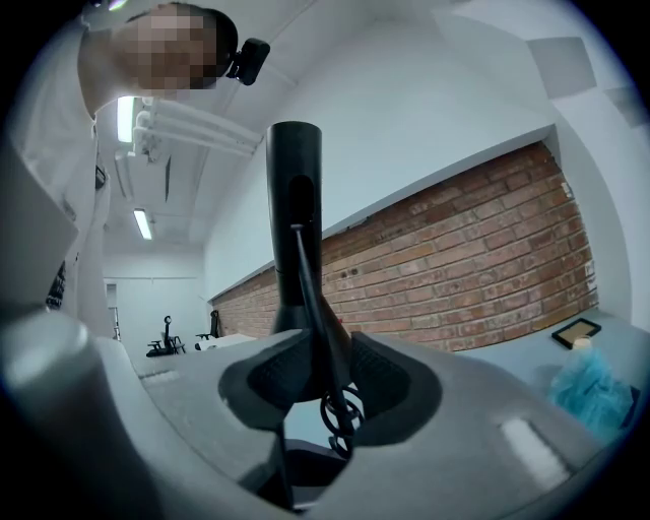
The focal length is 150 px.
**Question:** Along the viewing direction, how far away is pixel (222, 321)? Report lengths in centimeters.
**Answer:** 260.3 centimeters

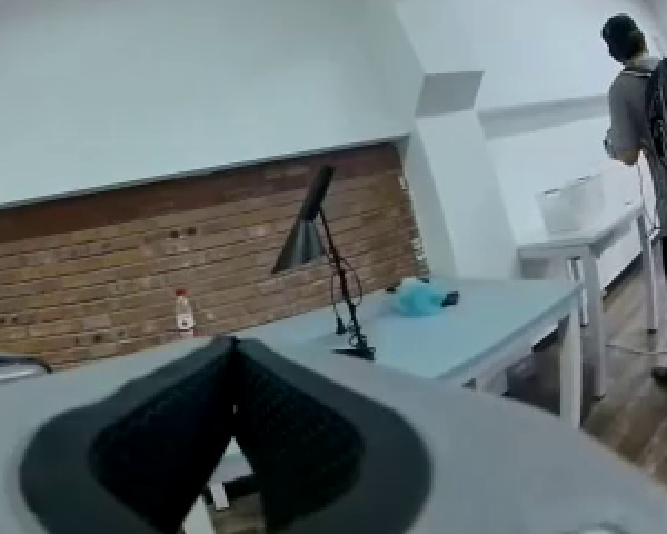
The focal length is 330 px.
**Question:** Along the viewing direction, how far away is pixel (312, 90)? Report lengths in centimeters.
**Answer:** 132.8 centimeters

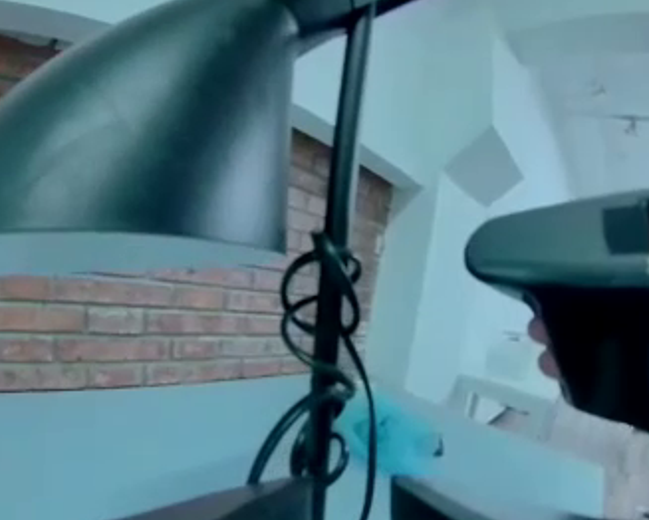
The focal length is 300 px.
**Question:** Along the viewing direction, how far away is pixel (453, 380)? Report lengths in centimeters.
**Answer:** 111.2 centimeters

